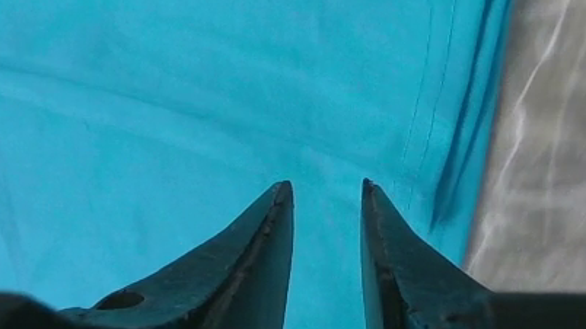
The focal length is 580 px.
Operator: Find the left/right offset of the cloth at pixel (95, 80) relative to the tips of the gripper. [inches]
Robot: Something like 3.8 inches left.
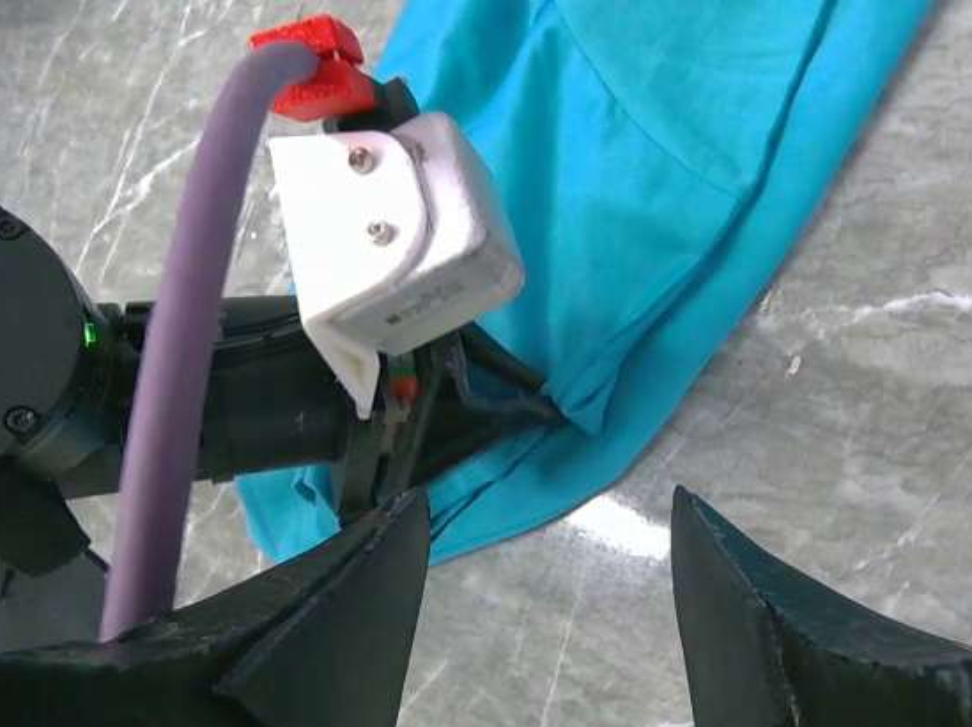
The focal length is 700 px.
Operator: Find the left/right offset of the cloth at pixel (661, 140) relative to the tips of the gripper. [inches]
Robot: Something like 1.6 inches right.
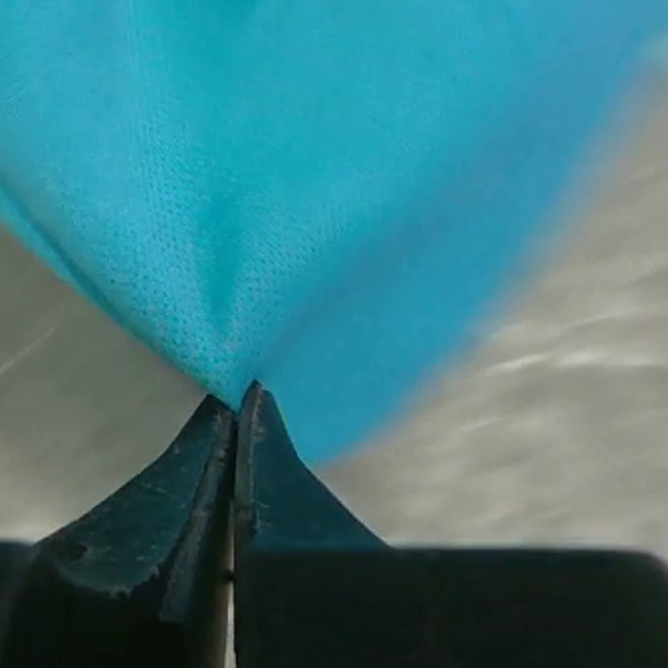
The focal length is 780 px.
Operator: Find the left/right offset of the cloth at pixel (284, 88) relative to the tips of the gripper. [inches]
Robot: Something like 0.4 inches right.
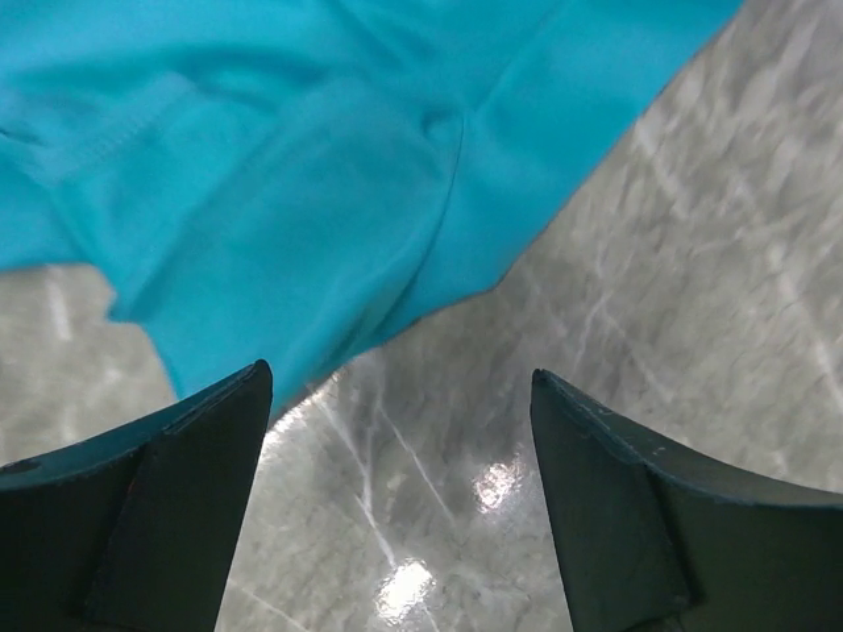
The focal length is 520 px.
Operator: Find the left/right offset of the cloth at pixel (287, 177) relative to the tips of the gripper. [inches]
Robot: Something like 1.9 inches left.
